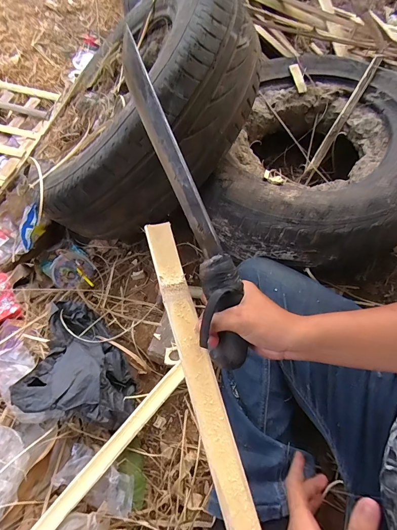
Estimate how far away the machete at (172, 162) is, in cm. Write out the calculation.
Endpoints: (129, 30), (227, 369)
Real size ~ 40.8 cm
Apparent size = sqrt((227 - 129)**2 + (369 - 30)**2) = 353 px
Focal length ~ 310 px
Distance from the camera = focal length * real size / apparent size = 310 * 40.8 / 353 = 35.8 cm
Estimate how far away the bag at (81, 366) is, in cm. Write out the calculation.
Endpoints: (82, 303), (25, 412)
Real size ~ 23.3 cm
Apparent size = sqrt((82 - 25)**2 + (412 - 303)**2) = 123 px
Distance from the camera = focal length * real size / apparent size = 310 * 23.3 / 123 = 58.7 cm
